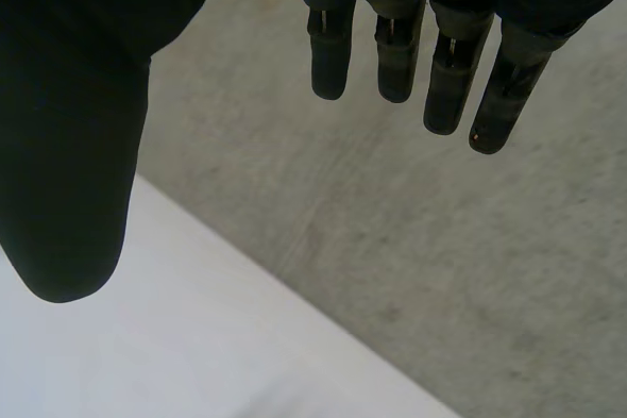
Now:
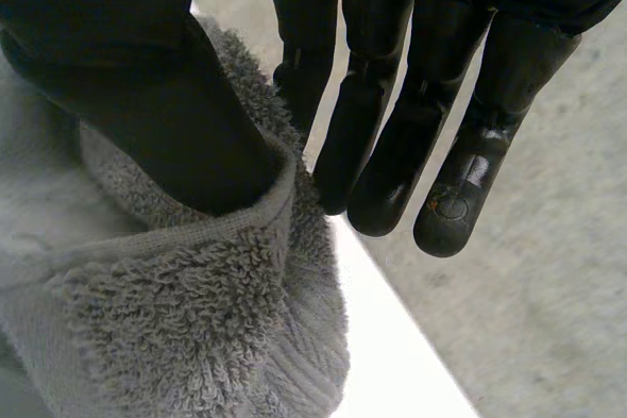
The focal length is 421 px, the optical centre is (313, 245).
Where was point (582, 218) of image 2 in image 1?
[489, 216]
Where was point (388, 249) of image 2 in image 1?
[337, 302]
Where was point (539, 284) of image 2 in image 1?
[477, 287]
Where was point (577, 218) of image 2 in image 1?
[484, 218]
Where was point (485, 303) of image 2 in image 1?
[439, 321]
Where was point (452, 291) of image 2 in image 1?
[406, 321]
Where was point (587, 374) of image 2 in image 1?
[551, 354]
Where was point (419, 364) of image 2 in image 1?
[398, 402]
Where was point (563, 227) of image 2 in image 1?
[476, 229]
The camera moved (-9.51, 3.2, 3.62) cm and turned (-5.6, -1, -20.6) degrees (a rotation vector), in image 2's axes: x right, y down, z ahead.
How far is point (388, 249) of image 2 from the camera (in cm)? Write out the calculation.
In image 1: (337, 302)
Lens distortion: small
Without the rotation = (337, 302) rotated by (5.6, 1, 20.6) degrees = (330, 267)
Disparity in x = 330 - 388 = -58 px
Pixels from centre = 330 - 313 = 17 px
Depth = (focal length * move right - pixels from centre * move ahead) / disparity = (421 * (-9.51) - 17 * 3.62) / (-58) = (-4003.71 - 61.54) / (-58) = -4065.25 / (-58) = 70.1 cm
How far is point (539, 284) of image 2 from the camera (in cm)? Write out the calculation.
In image 1: (477, 287)
Lens distortion: small
Without the rotation = (477, 287) rotated by (5.6, 1, 20.6) degrees = (465, 303)
Disparity in x = 465 - 539 = -74 px
Pixels from centre = 465 - 313 = 152 px
Depth = (focal length * move right - pixels from centre * move ahead) / disparity = (421 * (-9.51) - 152 * 3.62) / (-74) = (-4003.71 - 550.24) / (-74) = -4553.95 / (-74) = 61.5 cm
